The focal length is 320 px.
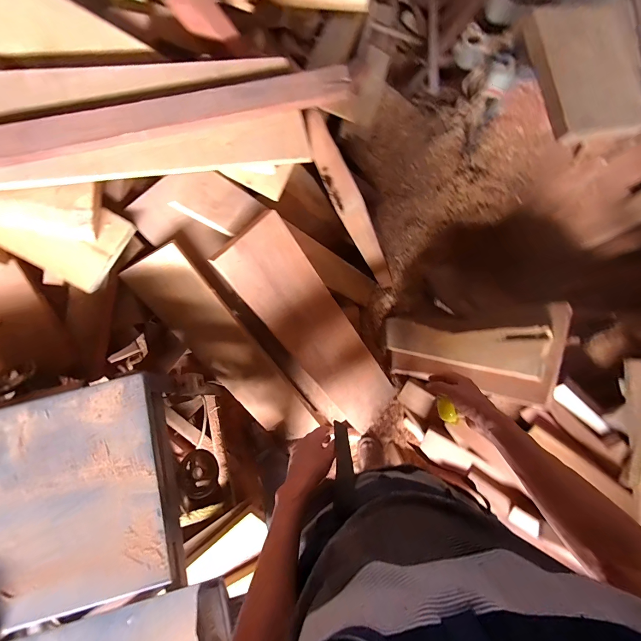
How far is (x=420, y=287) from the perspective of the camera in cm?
147.2

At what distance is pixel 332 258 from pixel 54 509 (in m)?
1.00

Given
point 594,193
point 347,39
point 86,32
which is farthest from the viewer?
point 347,39

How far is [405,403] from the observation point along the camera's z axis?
1.27 m

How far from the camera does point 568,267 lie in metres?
1.18

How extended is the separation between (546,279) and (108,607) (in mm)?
1587

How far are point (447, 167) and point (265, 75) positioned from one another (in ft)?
3.31

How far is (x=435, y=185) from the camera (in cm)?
147.7

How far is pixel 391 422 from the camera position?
1.32 m

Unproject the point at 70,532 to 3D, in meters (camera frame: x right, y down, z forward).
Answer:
(-0.484, 0.408, 0.585)

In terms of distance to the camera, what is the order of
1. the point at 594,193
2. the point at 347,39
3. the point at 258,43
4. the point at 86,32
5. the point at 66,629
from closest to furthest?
the point at 66,629 → the point at 86,32 → the point at 258,43 → the point at 594,193 → the point at 347,39

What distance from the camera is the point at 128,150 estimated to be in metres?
0.66

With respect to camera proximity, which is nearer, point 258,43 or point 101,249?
point 101,249

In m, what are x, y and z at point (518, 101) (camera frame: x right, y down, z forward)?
(0.735, -0.818, 1.221)

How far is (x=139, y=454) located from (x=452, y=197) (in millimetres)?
1488

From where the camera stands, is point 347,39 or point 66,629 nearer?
point 66,629

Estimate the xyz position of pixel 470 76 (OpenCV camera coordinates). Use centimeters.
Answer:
(60.4, -99.4, 132.1)

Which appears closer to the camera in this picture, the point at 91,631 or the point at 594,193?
the point at 91,631

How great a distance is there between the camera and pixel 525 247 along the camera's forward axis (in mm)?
1259

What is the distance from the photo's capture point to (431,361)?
1164 mm

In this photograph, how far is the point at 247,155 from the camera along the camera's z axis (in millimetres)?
752

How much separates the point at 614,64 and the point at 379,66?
841 millimetres

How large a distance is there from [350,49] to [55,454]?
1.71 m
